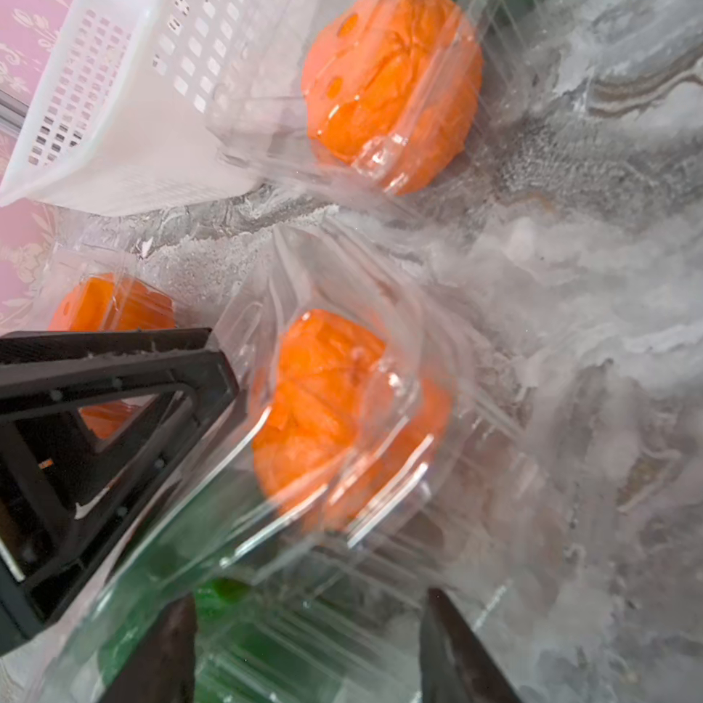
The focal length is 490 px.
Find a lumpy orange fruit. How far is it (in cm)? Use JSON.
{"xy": [104, 305], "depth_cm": 28.9}
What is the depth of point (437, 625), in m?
0.082
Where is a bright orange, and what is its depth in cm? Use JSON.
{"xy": [399, 45], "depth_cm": 16.3}
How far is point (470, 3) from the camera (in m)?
0.165
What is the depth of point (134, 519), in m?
0.139
